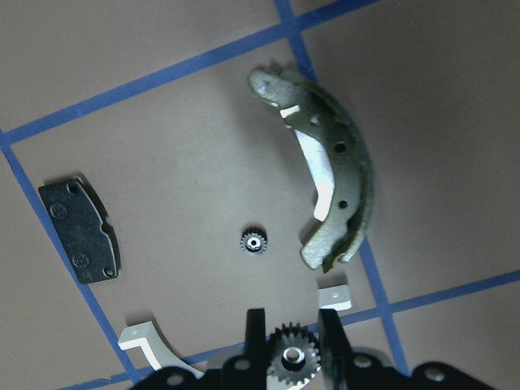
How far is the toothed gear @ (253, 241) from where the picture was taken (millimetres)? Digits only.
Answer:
307
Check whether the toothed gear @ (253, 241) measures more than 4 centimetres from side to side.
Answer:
nope
